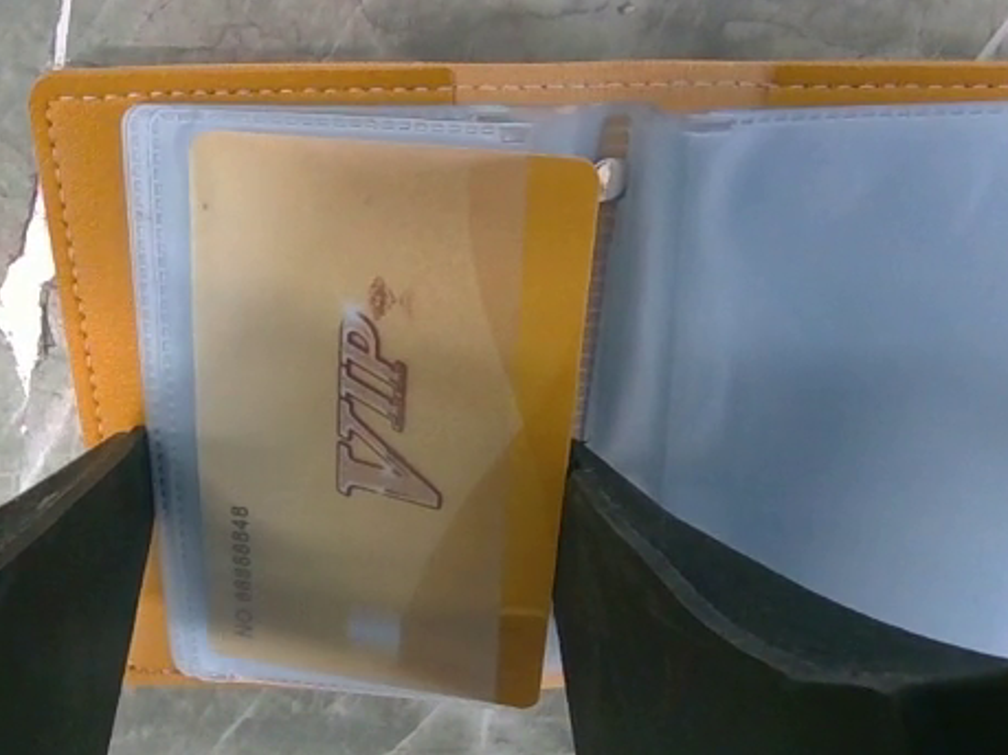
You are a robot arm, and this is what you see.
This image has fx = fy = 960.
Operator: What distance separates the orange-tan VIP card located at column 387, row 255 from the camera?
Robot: ~12.9 centimeters.
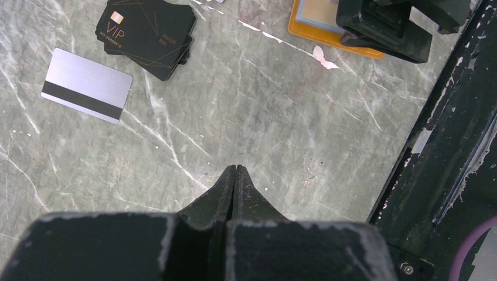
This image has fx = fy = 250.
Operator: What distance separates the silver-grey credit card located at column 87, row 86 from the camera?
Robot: ~26.3 centimeters.
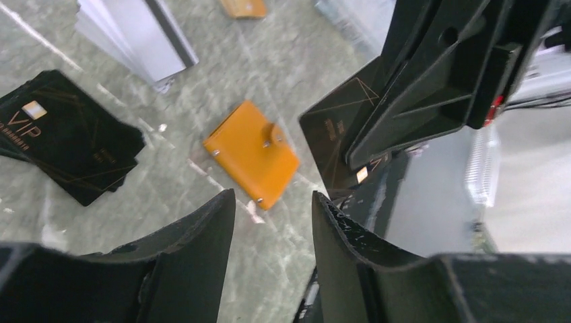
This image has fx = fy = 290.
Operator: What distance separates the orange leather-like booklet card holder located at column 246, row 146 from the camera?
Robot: ~31.7 centimeters.
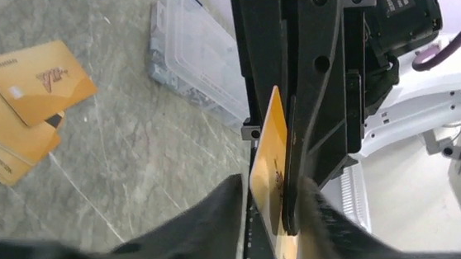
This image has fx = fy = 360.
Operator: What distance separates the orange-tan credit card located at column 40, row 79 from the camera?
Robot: ~28.3 centimeters.
